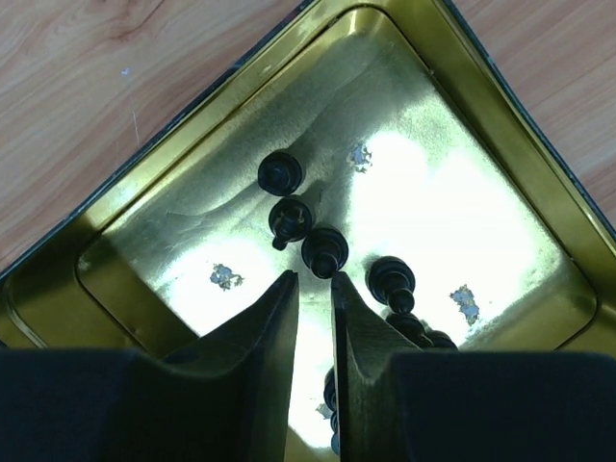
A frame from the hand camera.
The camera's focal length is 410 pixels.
Compute the norm of the vector from the spot at pixel column 226, row 279 to the spot at pixel column 116, row 342.
(a) 6 inches
(b) 1 inch
(c) 4 inches
(d) 2 inches
Answer: (d) 2 inches
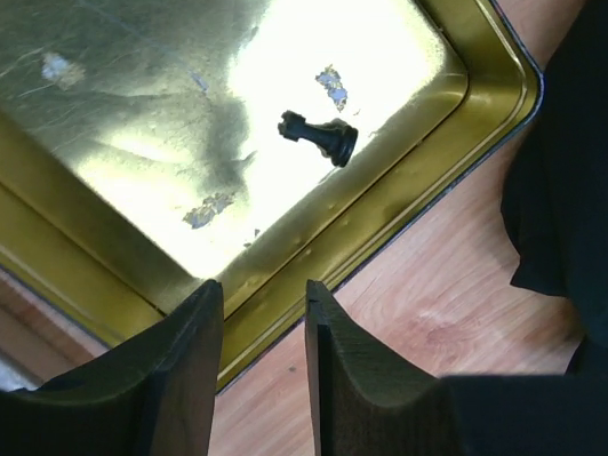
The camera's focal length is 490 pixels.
Compute the norm of the vector from the spot at pixel column 456, row 245 to the spot at pixel column 62, row 18.
(a) 14 inches
(b) 4 inches
(c) 8 inches
(d) 28 inches
Answer: (c) 8 inches
